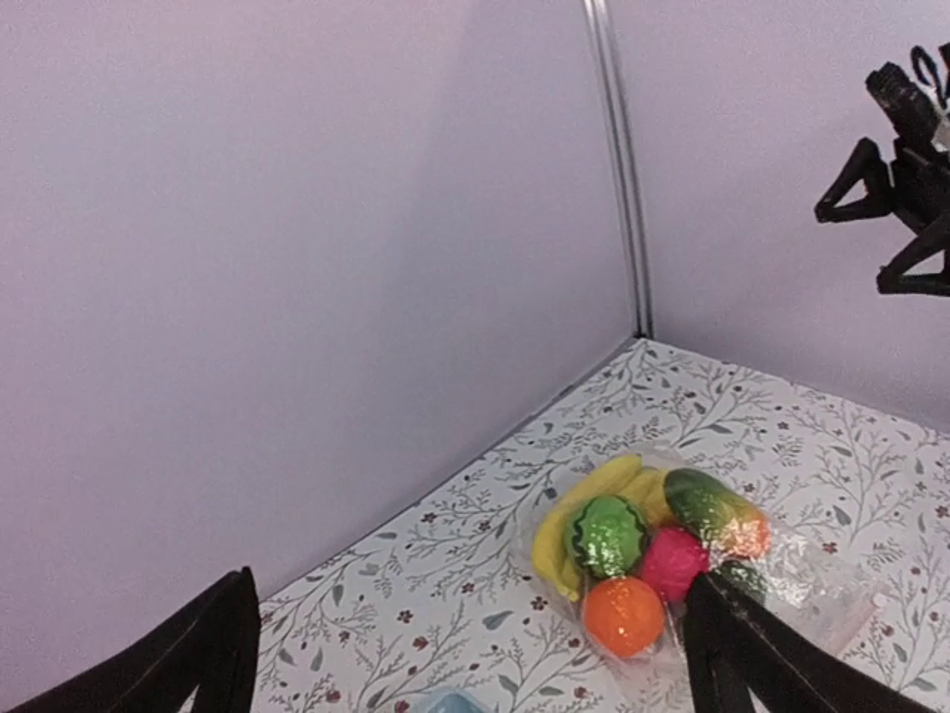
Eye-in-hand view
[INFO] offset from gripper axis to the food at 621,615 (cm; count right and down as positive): [12.4, 26.8]
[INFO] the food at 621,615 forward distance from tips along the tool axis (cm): 17.6
